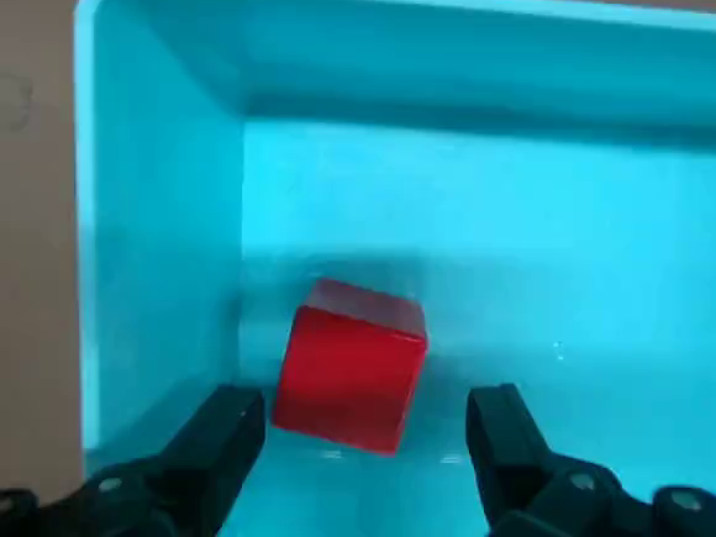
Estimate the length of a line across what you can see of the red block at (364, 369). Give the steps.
Real span ~ 4.9 cm
Edges: (286, 348), (417, 383)
Span in pixels = sqrt((417 - 286)**2 + (383 - 348)**2) = 136 px
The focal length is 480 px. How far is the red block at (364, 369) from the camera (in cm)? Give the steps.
Depth = focal length * real span / span in pixels = 480 * 4.9 / 136 = 17.3 cm
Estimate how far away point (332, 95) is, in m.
0.203
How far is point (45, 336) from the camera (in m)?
0.219
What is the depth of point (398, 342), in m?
0.173
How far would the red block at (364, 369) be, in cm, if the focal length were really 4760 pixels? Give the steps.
Depth = focal length * real span / span in pixels = 4760 * 4.9 / 136 = 171.5 cm
